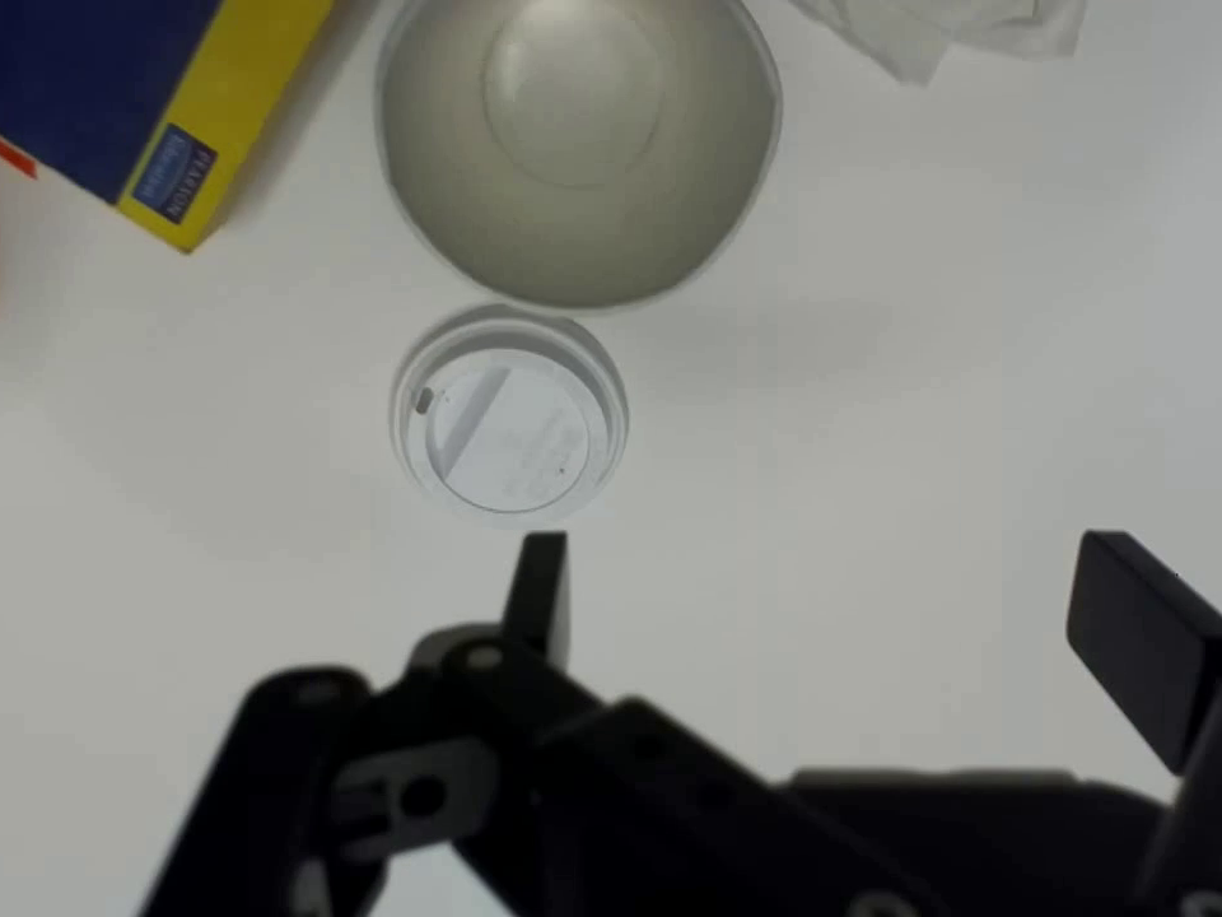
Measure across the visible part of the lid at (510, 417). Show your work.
Actual size: about 9.0 cm
Edges: (395, 390), (624, 444)
Apparent size = sqrt((624 - 395)^2 + (444 - 390)^2) = 235 px
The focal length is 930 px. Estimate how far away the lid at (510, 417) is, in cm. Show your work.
Distance = focal length * actual size / apparent size = 930 * 9.0 / 235 = 35.6 cm
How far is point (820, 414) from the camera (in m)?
0.372
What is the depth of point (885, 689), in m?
0.442
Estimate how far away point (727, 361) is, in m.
0.359
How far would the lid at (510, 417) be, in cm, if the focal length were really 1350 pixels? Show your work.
Distance = focal length * actual size / apparent size = 1350 * 9.0 / 235 = 51.7 cm
